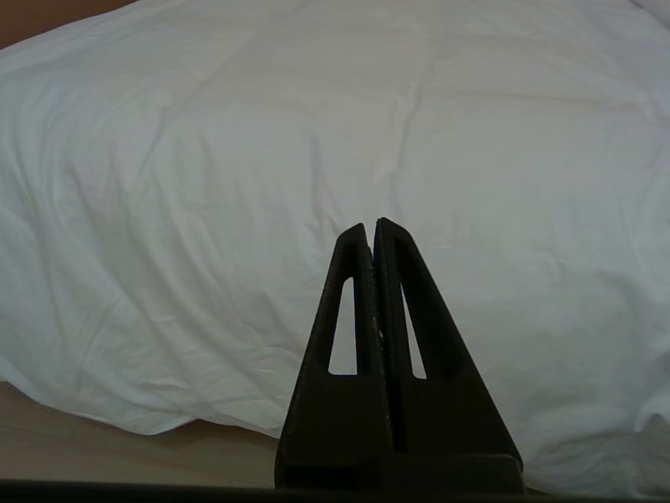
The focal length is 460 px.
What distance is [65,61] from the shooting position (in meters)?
0.699

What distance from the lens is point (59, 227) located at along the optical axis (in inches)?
21.55

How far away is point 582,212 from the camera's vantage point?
1.476 feet

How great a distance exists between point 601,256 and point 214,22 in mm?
799

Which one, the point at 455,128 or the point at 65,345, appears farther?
the point at 65,345

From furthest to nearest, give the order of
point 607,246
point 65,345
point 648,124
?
point 65,345 → point 648,124 → point 607,246

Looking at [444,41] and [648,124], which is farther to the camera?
[444,41]

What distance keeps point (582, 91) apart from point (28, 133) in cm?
72.1

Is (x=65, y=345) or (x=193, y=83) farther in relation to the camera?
(x=193, y=83)

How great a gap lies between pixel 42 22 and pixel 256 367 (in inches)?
71.66

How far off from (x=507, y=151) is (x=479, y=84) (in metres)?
0.187

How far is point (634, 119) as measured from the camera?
53.8cm

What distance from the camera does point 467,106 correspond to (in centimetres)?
57.2

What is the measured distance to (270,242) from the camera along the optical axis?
48.8 cm

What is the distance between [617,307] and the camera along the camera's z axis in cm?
42.6

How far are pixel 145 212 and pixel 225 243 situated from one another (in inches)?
4.15

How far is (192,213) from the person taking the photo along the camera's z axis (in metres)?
0.513

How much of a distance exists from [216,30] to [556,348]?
77.3 cm

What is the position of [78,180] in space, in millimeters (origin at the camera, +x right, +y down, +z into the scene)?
(-307, -85, 542)

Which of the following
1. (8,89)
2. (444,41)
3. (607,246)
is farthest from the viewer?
(444,41)

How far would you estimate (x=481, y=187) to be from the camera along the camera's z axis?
47.6cm

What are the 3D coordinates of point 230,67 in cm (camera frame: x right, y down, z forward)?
(-15.7, -27.7, 68.6)

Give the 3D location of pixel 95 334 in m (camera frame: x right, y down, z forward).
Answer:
(-0.304, 0.106, 0.573)
